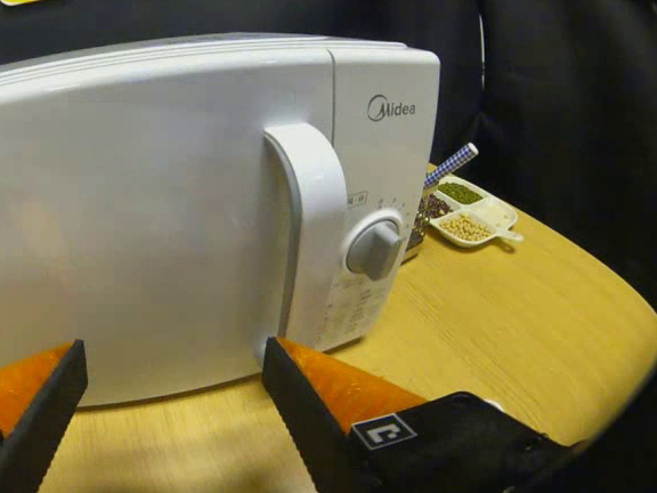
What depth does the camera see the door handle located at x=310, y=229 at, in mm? Depth: 136 mm.
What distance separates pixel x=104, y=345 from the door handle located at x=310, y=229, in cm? It's about 12.1 cm.
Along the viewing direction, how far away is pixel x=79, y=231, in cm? 10.8 cm or so.
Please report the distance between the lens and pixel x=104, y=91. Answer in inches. I'd say 3.3 in.
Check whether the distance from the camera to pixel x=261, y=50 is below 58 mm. no
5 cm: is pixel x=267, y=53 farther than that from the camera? yes
